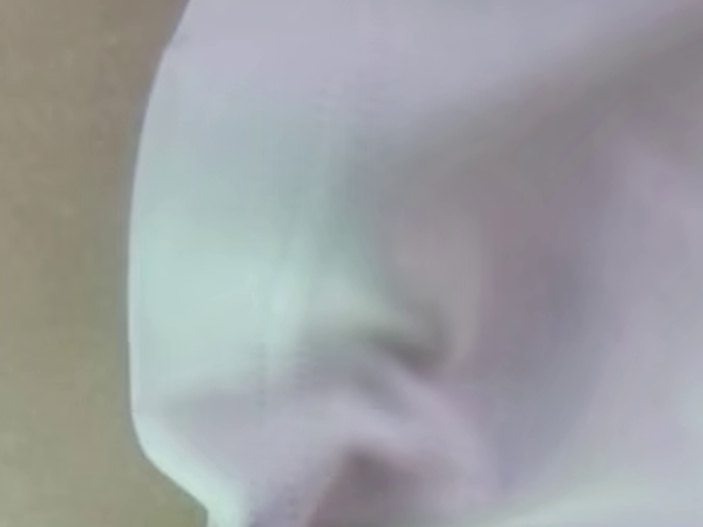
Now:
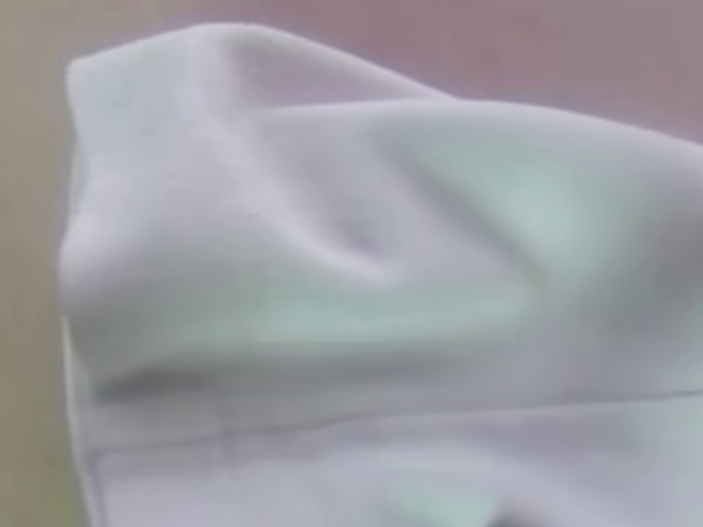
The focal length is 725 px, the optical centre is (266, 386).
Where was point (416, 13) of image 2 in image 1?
out of view
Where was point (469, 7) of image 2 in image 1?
out of view
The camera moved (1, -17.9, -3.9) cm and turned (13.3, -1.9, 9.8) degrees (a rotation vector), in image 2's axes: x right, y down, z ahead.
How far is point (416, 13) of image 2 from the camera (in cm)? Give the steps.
Match in image 1: out of view, so can't triangulate
Depth ≈ 15.1 cm
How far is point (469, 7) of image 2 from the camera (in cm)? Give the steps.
Match in image 1: out of view, so can't triangulate
Depth ≈ 15.1 cm
